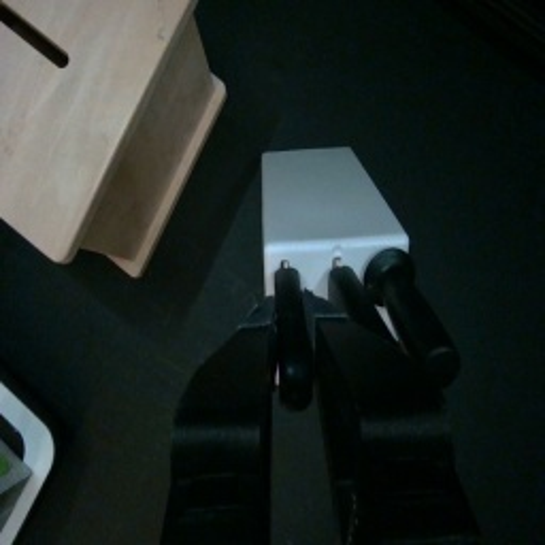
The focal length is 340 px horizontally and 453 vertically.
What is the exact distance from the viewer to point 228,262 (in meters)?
0.295

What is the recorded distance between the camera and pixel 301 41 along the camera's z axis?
307 millimetres

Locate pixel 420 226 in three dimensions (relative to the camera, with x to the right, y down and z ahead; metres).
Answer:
(0.129, -0.029, 0.295)

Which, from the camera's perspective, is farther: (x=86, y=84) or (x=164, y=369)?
(x=164, y=369)

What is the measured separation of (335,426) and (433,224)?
0.232 metres

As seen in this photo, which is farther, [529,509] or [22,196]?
[529,509]

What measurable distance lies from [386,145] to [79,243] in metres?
0.250

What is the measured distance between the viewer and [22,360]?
0.953 feet

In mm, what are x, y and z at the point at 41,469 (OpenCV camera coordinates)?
(-178, 114, 253)

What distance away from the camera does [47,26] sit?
0.622 ft

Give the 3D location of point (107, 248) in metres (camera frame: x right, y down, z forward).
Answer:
(-0.119, -0.012, 0.237)

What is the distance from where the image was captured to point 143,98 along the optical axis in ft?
0.625

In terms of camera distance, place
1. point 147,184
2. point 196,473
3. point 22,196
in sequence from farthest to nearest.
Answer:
point 147,184 → point 22,196 → point 196,473

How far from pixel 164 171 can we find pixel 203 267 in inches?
2.69

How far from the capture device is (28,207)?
0.184 meters

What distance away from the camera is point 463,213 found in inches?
11.61

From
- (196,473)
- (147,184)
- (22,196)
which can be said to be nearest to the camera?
(196,473)

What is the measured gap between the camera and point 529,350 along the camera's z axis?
0.286 metres

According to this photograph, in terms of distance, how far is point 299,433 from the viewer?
28.6 cm

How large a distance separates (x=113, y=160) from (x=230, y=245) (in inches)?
4.87

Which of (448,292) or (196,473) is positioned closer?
(196,473)
